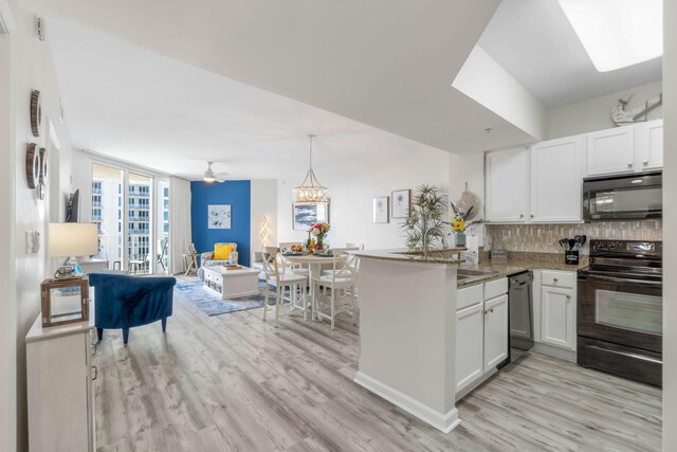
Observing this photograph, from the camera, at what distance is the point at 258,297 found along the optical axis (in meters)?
5.47

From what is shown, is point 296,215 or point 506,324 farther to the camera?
point 296,215

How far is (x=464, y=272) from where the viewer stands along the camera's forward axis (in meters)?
2.85

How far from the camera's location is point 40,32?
200 centimetres

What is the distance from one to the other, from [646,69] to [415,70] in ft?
8.00

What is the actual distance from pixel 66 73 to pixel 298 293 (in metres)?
4.45

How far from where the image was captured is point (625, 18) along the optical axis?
6.31 ft

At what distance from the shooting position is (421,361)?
2.09 m

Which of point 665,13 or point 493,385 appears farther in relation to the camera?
point 493,385

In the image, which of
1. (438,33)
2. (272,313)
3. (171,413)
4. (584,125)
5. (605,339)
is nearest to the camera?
(438,33)

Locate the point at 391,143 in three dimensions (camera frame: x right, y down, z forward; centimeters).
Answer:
(89, -137, 497)

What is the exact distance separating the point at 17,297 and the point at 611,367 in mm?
4158

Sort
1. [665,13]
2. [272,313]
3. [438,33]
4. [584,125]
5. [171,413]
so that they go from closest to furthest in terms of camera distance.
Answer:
[665,13]
[438,33]
[171,413]
[584,125]
[272,313]

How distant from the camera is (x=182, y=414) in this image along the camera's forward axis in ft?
6.89

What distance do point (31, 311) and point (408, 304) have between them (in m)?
2.36

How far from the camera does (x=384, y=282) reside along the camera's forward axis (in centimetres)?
237

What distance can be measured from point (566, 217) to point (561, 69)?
1444 mm

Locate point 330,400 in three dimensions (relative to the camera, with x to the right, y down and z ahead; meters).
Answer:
(-0.06, 1.32, 2.25)

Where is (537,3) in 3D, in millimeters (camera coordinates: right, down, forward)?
(1237, -1378, 1854)

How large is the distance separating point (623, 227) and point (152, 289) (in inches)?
200

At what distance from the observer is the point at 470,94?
223 centimetres

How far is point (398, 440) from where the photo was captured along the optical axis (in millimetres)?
1830

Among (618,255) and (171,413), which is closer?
(171,413)
